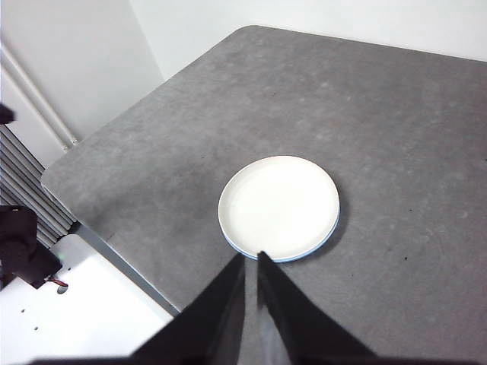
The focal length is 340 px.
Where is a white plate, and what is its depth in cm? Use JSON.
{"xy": [279, 204], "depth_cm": 58.7}
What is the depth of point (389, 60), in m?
0.80
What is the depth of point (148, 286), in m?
0.56
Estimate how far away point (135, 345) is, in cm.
49.8
